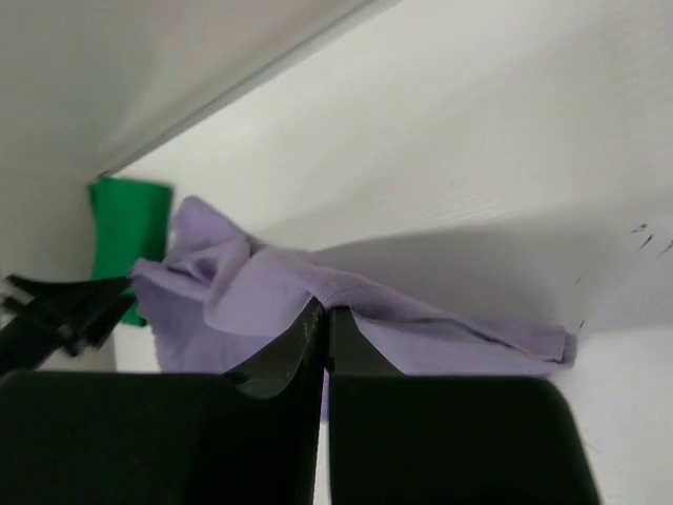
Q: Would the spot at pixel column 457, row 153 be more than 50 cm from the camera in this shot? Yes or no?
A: No
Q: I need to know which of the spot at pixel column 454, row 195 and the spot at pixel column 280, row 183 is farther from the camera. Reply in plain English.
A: The farther one is the spot at pixel column 280, row 183.
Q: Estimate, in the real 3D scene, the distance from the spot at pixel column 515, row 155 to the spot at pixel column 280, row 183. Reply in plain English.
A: 28.2 cm
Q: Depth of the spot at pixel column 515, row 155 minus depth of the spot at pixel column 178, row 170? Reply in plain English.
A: -27.5 cm, approximately.
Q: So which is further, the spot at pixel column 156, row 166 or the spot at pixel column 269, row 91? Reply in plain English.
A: My answer is the spot at pixel column 156, row 166.
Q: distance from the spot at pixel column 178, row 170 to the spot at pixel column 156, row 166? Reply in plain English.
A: Looks like 6.3 cm.
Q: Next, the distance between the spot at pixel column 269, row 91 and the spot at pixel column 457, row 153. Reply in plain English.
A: Approximately 27.5 cm.
